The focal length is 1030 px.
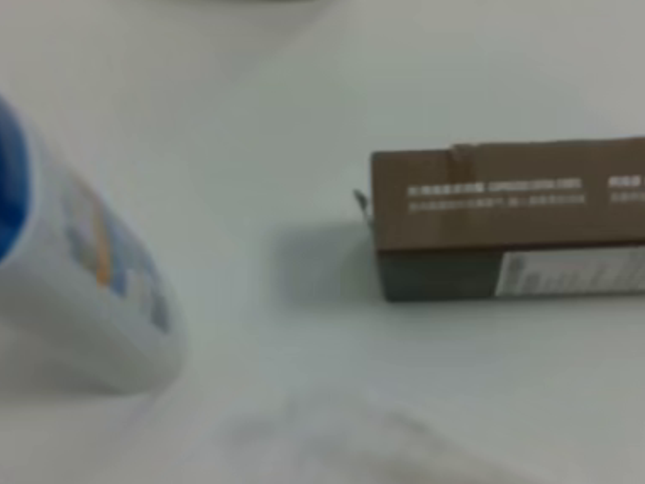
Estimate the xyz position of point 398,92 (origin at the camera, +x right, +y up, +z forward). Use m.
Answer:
(0.028, 0.056, 0.382)

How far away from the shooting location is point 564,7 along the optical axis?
390 millimetres

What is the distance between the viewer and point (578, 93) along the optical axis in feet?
1.235

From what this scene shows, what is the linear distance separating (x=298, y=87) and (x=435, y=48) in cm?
5.4

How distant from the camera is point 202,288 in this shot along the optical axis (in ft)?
1.176

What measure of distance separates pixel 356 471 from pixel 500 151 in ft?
0.378

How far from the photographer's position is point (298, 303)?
354mm

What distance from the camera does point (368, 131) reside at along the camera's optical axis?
1.236ft

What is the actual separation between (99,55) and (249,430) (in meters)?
0.157

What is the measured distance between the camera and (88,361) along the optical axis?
30.8cm

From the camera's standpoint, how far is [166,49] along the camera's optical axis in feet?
1.294

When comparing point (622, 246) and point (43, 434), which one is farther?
point (43, 434)

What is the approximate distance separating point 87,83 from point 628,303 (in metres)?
0.213

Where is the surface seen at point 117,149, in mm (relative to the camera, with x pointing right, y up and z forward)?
(-75, 34, 381)

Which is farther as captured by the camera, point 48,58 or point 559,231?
point 48,58

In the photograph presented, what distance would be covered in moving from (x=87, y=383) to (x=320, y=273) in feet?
0.283

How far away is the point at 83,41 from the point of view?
15.71 inches

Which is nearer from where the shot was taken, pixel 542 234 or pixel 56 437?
pixel 542 234

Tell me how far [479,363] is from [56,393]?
0.464 feet

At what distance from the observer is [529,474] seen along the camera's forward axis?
1.075 feet

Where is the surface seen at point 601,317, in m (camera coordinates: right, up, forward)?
(0.094, -0.025, 0.343)
